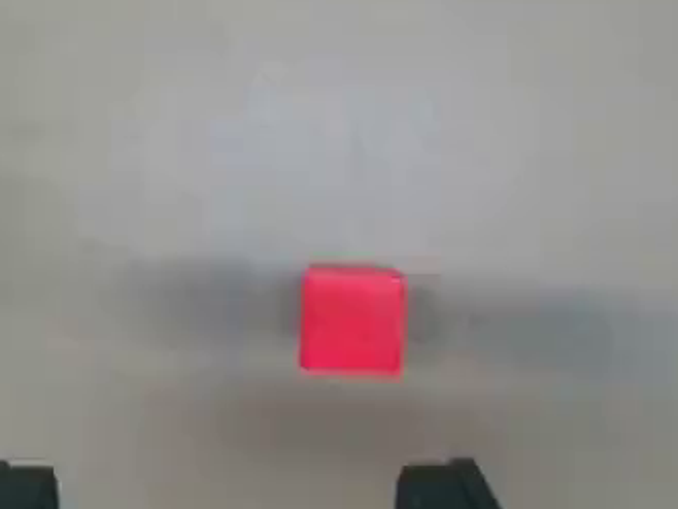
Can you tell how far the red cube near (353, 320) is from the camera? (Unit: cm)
39.1 centimetres.
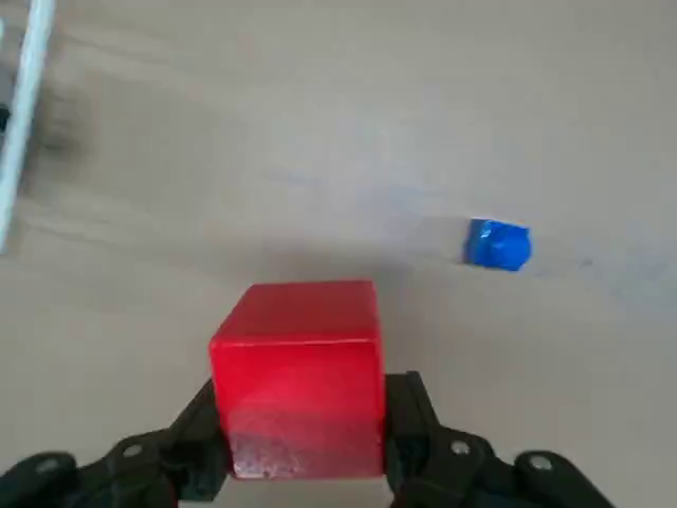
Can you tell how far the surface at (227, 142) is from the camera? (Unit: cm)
31.4 centimetres.
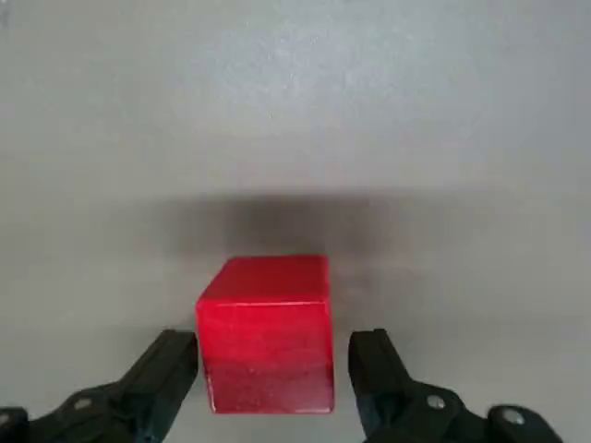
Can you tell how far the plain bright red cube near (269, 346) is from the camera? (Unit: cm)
12.4 centimetres.
